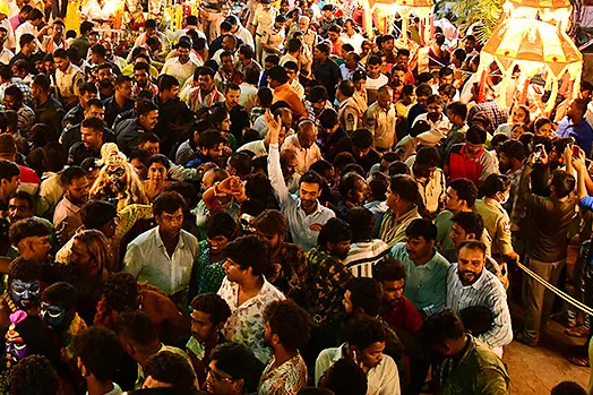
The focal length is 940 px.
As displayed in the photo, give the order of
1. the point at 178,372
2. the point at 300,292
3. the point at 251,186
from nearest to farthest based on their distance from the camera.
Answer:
the point at 178,372 → the point at 300,292 → the point at 251,186

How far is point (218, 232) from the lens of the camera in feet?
17.4

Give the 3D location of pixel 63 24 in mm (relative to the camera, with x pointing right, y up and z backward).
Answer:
(-3166, 2366, -12520)

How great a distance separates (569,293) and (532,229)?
77cm

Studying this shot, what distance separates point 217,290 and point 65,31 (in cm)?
778

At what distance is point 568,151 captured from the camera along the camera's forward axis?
22.9 feet

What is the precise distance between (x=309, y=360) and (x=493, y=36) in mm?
3831

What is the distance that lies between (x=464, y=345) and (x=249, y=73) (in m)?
5.09

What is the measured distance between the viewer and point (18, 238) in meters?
4.89

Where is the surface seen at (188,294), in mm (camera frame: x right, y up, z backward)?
(-629, -563, -5482)

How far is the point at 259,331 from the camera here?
15.2ft

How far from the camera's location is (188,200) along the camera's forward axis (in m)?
6.05

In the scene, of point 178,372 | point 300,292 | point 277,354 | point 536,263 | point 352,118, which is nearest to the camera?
point 178,372

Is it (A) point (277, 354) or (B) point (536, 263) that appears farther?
(B) point (536, 263)

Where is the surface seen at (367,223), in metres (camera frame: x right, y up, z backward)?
(0.39, -0.14, -5.53)

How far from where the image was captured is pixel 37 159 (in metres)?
6.82

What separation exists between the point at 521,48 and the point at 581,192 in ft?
4.06

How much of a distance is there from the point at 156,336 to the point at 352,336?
0.85 metres

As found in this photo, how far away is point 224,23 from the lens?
1179 centimetres

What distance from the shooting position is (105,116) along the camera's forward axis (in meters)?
8.10

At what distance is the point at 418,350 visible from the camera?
475 cm

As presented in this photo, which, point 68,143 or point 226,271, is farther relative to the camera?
point 68,143
